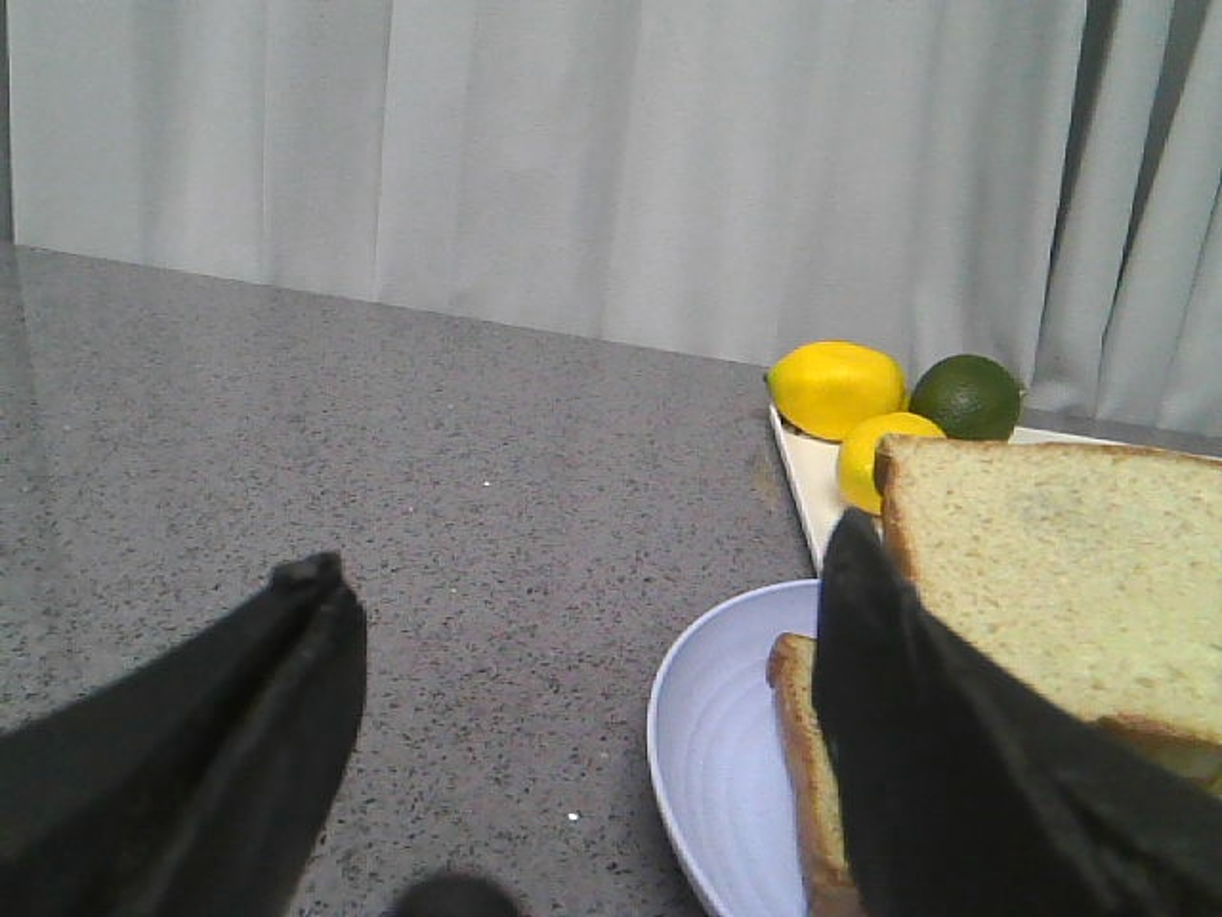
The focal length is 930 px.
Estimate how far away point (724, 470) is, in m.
0.557
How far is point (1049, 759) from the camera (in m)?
0.071
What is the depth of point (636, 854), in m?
0.292
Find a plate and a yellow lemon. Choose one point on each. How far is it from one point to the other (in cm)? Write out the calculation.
Plate: at (718, 772), depth ≈ 32.1 cm
Yellow lemon: at (833, 383), depth ≈ 59.2 cm
Difference in the image plane ≈ 17.6 cm
Depth difference = 59.2 − 32.1 = 27.1 cm
Straight-line distance = √(difference in the image plane² + depth difference²) = √(17.6² + 27.1²) = 32.3 cm
